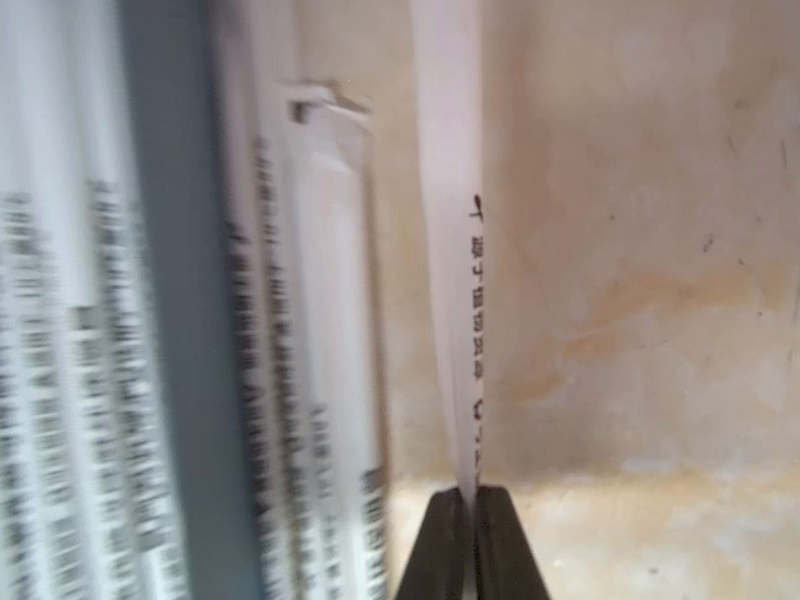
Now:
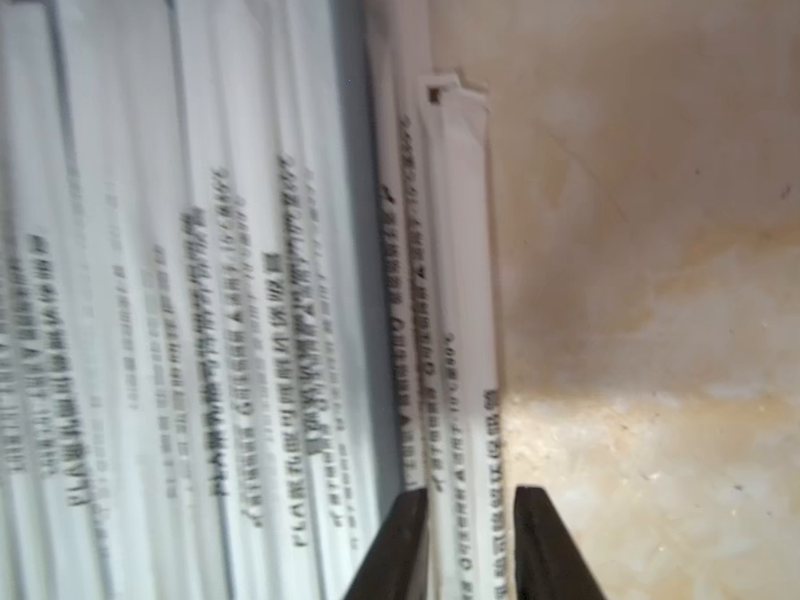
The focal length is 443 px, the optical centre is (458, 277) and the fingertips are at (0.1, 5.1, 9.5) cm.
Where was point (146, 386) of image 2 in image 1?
out of view
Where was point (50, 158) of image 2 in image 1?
out of view
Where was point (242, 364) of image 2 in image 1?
[53, 441]
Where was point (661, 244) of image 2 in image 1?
[571, 299]
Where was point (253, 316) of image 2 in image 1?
[64, 381]
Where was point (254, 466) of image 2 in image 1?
[74, 564]
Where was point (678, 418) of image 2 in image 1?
[589, 495]
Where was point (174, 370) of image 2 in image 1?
out of view
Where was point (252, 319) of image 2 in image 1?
[64, 385]
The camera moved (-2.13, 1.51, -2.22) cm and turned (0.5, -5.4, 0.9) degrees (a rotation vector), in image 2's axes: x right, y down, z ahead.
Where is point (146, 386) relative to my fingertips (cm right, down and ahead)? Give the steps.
Match in image 1: out of view, so can't triangulate
Depth by eye ~ 14.8 cm
Right of the camera ~ -10.5 cm
Down from the camera ~ 3.4 cm
Offset = (right, down, depth) - fingertips = (-10.5, 3.4, 14.8) - (0.1, 5.1, 9.5) = (-10.6, -1.7, 5.3) cm
Between the fingers? no
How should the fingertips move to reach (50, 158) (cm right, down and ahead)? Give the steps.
Match in image 1: out of view, so can't triangulate
Depth by eye ~ 14.3 cm
Right of the camera ~ -13.2 cm
Down from the camera ~ -3.6 cm
Offset = (right, down, depth) - fingertips = (-13.2, -3.6, 14.3) - (0.1, 5.1, 9.5) = (-13.3, -8.7, 4.8) cm
Between the fingers? no
